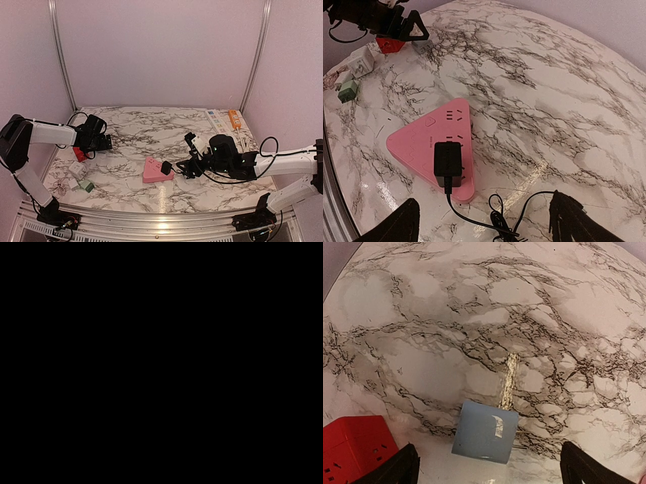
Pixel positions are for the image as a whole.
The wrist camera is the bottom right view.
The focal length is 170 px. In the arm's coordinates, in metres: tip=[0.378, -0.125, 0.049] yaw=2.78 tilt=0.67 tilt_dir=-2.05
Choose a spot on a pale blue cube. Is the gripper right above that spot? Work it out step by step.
Pale blue cube: pixel (484, 432)
Where the gripper would land: (487, 448)
Offset right in the picture ≈ -0.001 m
Offset up in the picture ≈ 0.011 m
Picture right, in the arm's axes = (cos(yaw), sin(yaw)) = (cos(2.78), sin(2.78)) = (-0.935, 0.354)
Picture up, in the arm's axes = (-sin(yaw), cos(yaw)) = (-0.354, -0.935)
Move = offset right * picture right + offset up * picture up = -0.001 * (-0.935, 0.354) + 0.011 * (-0.354, -0.935) = (-0.003, -0.011) m
Target = tip + move = (0.378, -0.125) + (-0.003, -0.011) = (0.375, -0.136) m
Distance to move = sqrt((-0.003)^2 + (-0.011)^2) = 0.011 m
Lined up (within 0.02 m)? 0.011 < 0.02, so yes
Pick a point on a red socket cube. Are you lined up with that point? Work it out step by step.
Red socket cube: pixel (353, 446)
Where the gripper would land: (487, 448)
Offset right in the picture ≈ -0.086 m
Offset up in the picture ≈ 0.001 m
Picture right, in the arm's axes = (cos(yaw), sin(yaw)) = (cos(2.78), sin(2.78)) = (-0.935, 0.354)
Picture up, in the arm's axes = (-sin(yaw), cos(yaw)) = (-0.354, -0.935)
Move = offset right * picture right + offset up * picture up = -0.086 * (-0.935, 0.354) + 0.001 * (-0.354, -0.935) = (0.080, -0.031) m
Target = tip + move = (0.378, -0.125) + (0.080, -0.031) = (0.458, -0.156) m
Distance to move = sqrt(0.080^2 + (-0.031)^2) = 0.086 m
Lined up (within 0.02 m)? 0.086 >= 0.02, so no
